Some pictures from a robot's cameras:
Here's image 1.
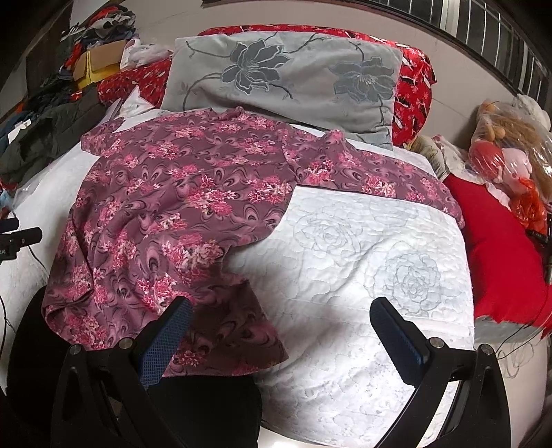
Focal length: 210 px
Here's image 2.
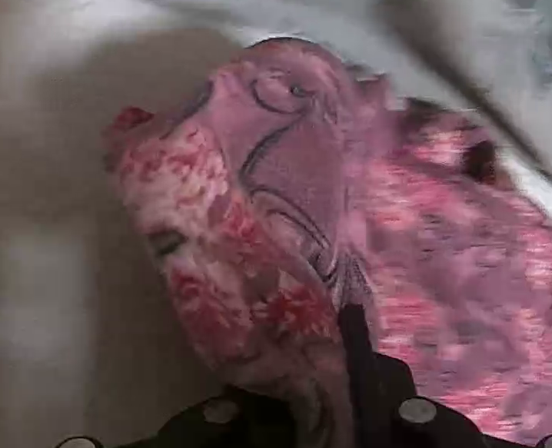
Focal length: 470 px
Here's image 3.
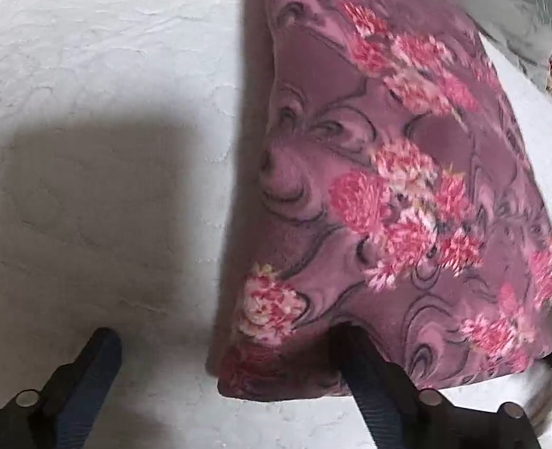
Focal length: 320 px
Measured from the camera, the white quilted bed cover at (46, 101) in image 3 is 4.6 inches away.
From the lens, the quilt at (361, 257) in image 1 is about 8.8 inches away.
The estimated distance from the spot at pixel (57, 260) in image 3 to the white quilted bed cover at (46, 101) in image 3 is 3.0 inches.
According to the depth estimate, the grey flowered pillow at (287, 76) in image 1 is 15.2 inches from the camera.
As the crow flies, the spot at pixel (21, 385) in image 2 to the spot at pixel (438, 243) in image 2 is 8.0 inches.
